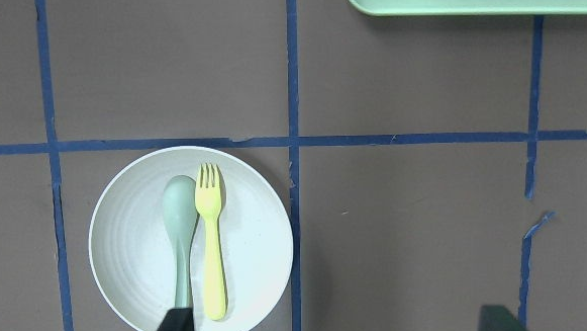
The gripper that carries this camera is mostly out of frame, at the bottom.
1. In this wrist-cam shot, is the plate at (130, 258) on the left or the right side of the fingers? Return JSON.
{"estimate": "left"}
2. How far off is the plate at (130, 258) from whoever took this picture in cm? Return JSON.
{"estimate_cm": 48.0}
